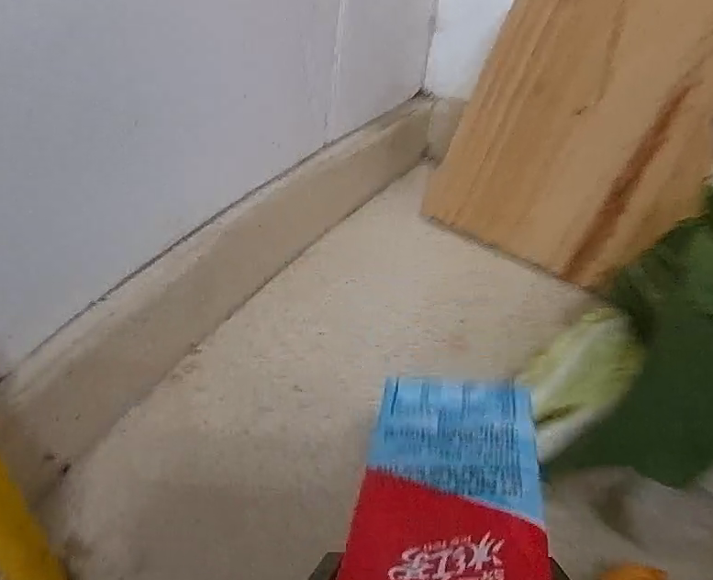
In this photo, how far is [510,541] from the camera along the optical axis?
0.109m

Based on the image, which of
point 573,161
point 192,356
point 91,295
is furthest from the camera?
point 573,161

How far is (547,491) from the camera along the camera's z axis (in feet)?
0.781

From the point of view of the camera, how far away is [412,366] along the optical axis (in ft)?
0.953

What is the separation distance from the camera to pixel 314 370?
0.284 m

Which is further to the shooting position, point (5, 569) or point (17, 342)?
point (17, 342)

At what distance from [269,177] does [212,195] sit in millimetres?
45

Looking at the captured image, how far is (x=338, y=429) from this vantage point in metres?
0.257

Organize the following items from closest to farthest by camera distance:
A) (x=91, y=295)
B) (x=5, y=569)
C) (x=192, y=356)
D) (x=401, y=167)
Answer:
(x=5, y=569)
(x=91, y=295)
(x=192, y=356)
(x=401, y=167)

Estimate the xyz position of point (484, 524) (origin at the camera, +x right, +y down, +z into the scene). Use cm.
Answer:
(2.2, 4.1, 11.4)

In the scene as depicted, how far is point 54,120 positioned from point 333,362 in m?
0.152

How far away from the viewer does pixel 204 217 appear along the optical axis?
297 mm

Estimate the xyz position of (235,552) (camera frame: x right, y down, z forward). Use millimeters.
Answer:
(-41, 84, 208)

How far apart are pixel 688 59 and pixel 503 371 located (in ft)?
0.564

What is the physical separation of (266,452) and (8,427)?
0.095 meters

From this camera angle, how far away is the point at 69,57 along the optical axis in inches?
7.83

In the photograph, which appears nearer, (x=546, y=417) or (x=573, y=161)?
(x=546, y=417)

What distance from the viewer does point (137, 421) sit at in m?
0.251

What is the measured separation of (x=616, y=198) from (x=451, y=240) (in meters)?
0.096

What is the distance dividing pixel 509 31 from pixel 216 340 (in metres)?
0.213

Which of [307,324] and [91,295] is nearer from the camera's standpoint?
[91,295]

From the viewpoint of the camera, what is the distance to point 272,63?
30.4cm

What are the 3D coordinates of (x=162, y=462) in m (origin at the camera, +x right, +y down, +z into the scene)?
(-0.072, 0.060, 0.237)
